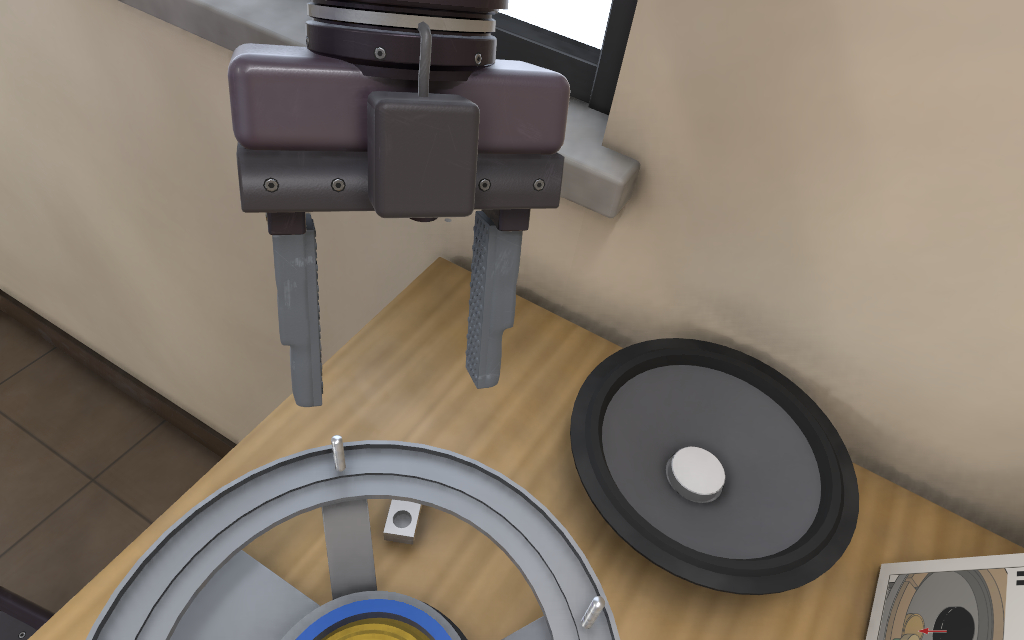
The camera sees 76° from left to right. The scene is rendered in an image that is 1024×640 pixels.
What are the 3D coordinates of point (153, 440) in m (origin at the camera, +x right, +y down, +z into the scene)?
(-0.707, 0.238, 1.298)

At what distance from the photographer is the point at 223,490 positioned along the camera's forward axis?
0.304 metres

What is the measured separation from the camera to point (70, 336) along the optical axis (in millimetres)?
1345

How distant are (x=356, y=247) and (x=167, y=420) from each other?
0.897 m

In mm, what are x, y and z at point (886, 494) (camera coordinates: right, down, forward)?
(264, 123, 463)

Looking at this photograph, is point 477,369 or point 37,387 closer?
point 477,369

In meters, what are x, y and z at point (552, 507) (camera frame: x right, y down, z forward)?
(0.026, 0.121, 0.426)

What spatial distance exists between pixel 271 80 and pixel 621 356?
0.315 metres

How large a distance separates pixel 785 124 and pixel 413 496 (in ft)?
0.949

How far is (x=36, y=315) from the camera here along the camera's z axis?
1.371 metres

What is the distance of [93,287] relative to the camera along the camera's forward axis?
111.3 cm

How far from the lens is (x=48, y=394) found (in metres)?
1.339

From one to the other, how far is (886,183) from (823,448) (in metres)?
0.168

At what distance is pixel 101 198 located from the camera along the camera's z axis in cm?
88.9

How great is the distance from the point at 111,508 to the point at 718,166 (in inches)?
48.94

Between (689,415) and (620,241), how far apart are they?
0.135 m

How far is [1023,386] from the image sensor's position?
397 mm

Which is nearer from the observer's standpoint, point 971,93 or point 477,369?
point 477,369

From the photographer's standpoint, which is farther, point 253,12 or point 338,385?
point 253,12

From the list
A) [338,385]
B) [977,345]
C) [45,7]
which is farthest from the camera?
[45,7]

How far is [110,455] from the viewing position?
1.266 metres

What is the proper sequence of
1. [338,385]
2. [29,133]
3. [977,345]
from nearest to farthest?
[977,345], [338,385], [29,133]

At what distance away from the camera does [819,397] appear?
47.9cm
